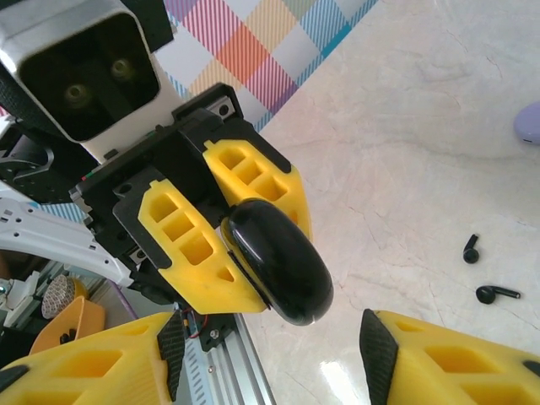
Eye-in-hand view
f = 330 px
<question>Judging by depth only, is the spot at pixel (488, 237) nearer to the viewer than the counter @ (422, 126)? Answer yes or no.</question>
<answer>yes</answer>
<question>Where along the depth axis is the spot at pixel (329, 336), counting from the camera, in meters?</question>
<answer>The spot at pixel (329, 336) sits about 0.392 meters away.</answer>
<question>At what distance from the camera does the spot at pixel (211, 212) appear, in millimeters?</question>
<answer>Depth: 183 millimeters.</answer>
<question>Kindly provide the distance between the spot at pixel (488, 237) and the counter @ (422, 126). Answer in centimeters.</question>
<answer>18.4 centimeters</answer>
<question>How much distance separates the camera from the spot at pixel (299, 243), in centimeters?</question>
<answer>Somewhere near 9.6 centimeters.</answer>
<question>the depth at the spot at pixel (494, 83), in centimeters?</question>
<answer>About 40.9 centimeters.</answer>
